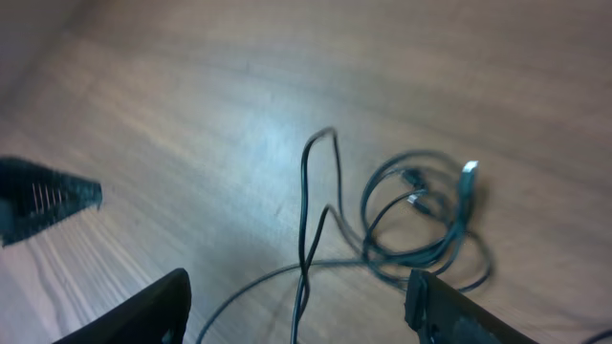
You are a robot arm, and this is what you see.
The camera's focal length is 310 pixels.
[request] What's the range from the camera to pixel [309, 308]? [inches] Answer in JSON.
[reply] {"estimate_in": 11.2}
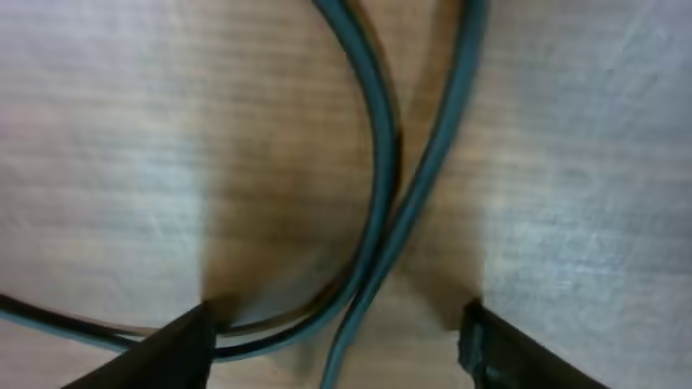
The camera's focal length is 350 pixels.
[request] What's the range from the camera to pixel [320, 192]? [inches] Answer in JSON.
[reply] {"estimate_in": 2.9}
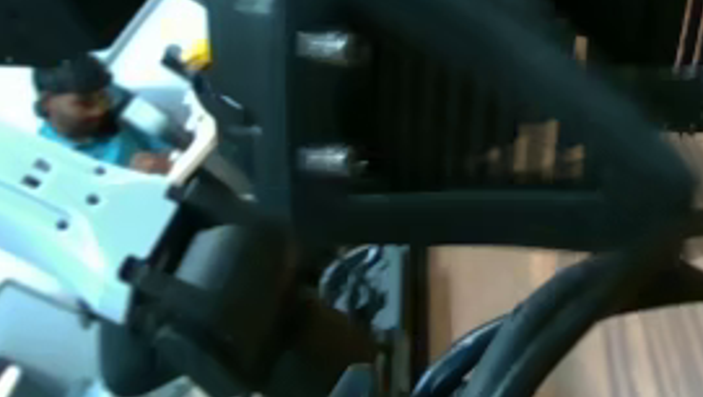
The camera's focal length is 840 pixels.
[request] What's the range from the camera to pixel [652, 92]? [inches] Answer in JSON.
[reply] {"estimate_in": 6.9}
